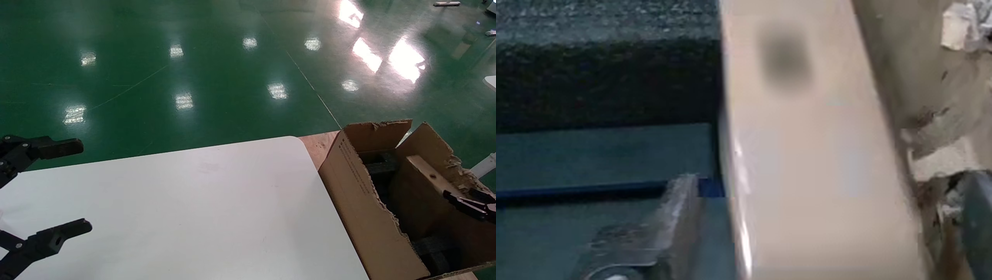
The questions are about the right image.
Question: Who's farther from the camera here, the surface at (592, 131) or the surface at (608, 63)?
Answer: surface at (592, 131)

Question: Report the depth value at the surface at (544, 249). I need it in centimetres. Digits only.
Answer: 37.9

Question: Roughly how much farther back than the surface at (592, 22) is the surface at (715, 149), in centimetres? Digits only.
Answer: 5.5

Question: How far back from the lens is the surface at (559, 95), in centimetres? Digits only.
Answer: 36.2

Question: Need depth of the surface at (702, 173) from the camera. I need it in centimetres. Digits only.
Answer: 38.3

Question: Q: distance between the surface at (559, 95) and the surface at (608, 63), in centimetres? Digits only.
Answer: 4.1

